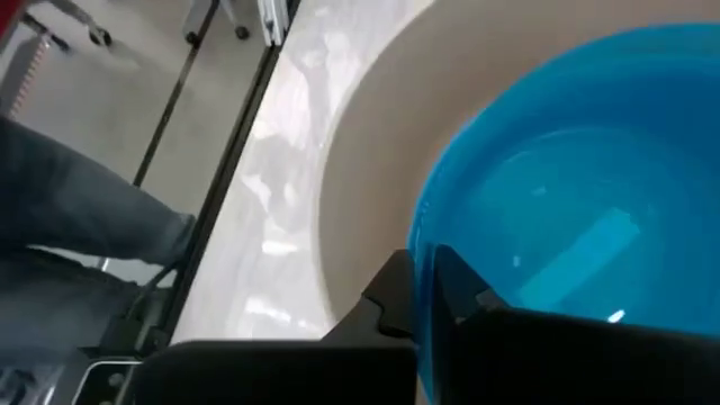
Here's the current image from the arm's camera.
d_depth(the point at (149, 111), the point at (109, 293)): 132 cm
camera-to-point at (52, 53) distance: 289 cm
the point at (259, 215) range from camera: 30 cm
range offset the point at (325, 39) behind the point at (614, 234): 21 cm
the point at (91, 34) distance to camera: 260 cm
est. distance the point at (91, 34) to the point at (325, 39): 314 cm
